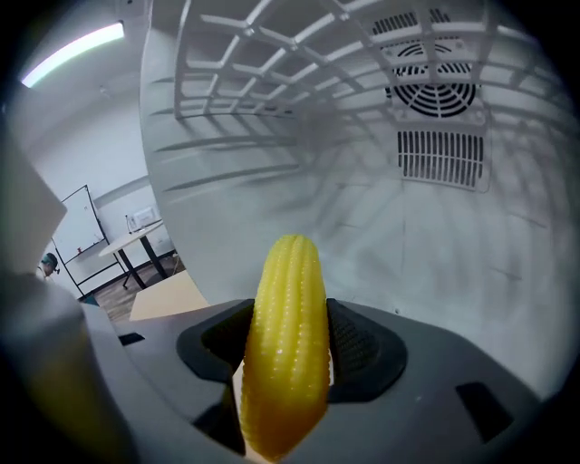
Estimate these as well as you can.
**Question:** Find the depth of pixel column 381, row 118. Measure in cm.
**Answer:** About 10.1cm

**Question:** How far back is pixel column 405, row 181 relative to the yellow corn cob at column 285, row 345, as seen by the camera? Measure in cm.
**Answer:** About 4.7cm

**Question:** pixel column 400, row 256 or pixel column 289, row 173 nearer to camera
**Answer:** Pixel column 400, row 256

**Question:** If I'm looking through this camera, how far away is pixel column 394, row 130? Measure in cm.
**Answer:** About 9.7cm

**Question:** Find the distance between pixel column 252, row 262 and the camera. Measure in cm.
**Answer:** About 17.9cm

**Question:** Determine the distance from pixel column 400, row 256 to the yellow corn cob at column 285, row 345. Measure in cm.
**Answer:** About 15.8cm

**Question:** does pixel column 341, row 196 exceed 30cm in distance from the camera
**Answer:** No

